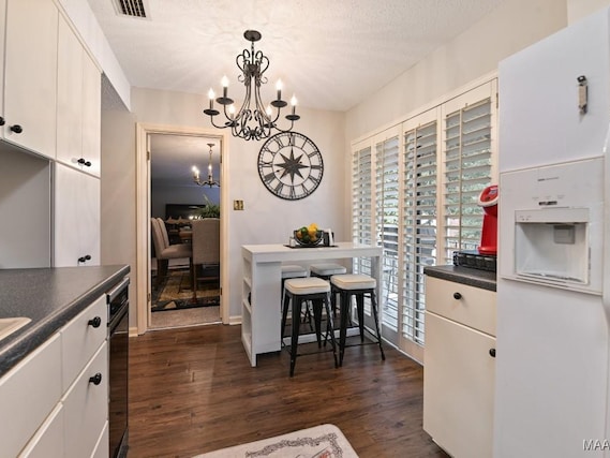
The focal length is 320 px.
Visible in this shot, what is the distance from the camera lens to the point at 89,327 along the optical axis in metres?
1.09

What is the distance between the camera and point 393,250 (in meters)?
2.94

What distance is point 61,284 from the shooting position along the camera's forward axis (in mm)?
1182

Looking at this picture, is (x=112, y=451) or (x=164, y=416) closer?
(x=112, y=451)

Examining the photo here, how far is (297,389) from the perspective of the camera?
2208 millimetres

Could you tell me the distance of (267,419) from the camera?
6.18 feet

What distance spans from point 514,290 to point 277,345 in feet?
6.62

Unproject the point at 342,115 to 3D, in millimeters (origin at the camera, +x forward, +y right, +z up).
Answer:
(3972, 475, 1428)

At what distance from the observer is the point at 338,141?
397cm

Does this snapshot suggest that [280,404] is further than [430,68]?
No

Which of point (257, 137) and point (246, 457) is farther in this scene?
point (257, 137)

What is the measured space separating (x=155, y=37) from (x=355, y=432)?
2951mm

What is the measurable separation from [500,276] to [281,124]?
301cm

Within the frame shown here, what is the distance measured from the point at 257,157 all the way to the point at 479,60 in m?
2.30

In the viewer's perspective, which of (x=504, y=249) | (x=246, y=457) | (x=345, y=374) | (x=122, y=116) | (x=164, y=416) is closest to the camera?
(x=504, y=249)

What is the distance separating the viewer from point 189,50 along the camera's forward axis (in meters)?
2.52

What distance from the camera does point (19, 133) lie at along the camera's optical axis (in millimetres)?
1280

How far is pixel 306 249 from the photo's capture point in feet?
8.79

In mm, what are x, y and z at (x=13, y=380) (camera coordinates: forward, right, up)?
(634, -576, -299)

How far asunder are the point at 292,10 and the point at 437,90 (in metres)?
1.25

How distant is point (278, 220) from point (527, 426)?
2946 mm

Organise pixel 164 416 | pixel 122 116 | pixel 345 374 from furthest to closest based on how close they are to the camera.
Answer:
pixel 122 116
pixel 345 374
pixel 164 416

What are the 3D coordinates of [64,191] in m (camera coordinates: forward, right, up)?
(1.72, -1.29, 0.20)
